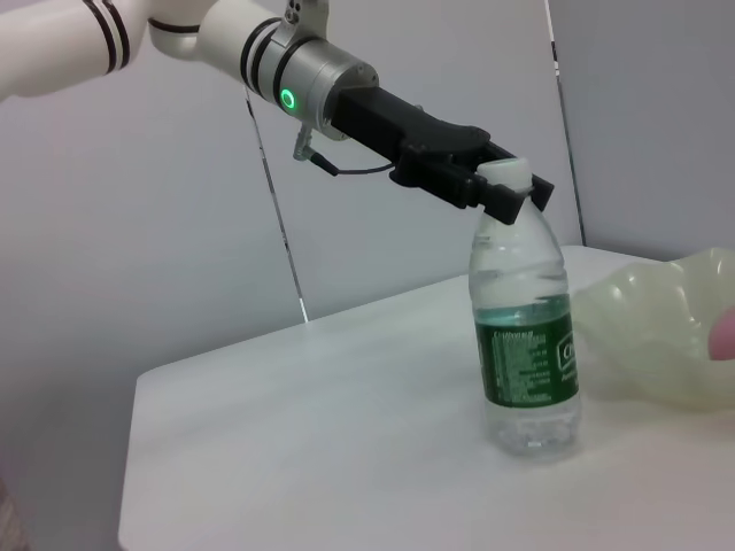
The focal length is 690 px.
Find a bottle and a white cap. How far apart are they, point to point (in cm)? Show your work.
Bottle: at (519, 286), depth ≈ 41.7 cm
White cap: at (511, 172), depth ≈ 40.6 cm
Offset in the image plane ≈ 6.7 cm
Depth offset = 41.7 - 40.6 = 1.1 cm
Total distance = √(offset in the image plane² + depth offset²) = √(6.7² + 1.1²) = 6.8 cm
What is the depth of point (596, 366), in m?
0.558
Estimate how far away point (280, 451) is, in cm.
53.7
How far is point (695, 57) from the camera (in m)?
0.680
